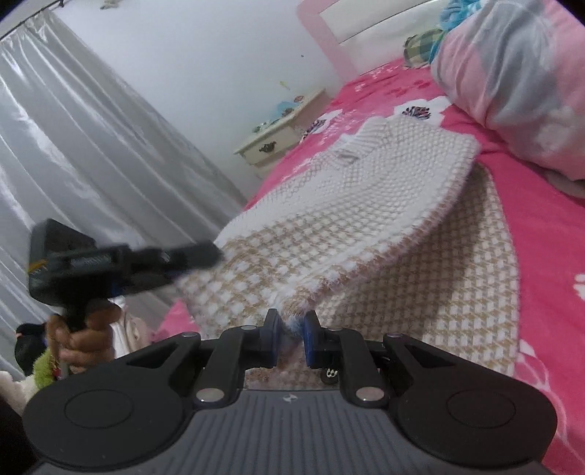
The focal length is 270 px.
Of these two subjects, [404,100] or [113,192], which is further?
[113,192]

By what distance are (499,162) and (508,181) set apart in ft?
0.166

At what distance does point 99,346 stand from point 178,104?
1.682 metres

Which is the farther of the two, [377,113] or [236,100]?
[236,100]

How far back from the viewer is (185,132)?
1.559 meters

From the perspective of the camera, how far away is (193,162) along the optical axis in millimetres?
1560

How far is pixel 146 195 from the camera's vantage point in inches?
53.40

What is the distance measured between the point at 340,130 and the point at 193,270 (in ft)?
2.403

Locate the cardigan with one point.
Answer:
(329,233)

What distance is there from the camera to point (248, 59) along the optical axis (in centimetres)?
134.7

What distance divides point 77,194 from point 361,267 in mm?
1525

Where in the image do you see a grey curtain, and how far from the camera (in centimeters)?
(91,156), 115.4 centimeters

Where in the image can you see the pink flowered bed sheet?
[549, 233]

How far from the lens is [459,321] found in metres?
0.187

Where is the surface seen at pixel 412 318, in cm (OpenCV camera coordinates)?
(10.6, 7.0, 21.7)

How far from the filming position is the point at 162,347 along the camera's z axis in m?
0.076

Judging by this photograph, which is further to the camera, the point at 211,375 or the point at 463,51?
the point at 463,51

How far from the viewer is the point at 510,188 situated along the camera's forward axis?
248 millimetres

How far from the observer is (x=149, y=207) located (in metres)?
1.370

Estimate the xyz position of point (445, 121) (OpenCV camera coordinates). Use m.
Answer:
(0.296, -0.228, 0.437)

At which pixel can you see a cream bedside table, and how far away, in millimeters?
[278,138], 1374 millimeters
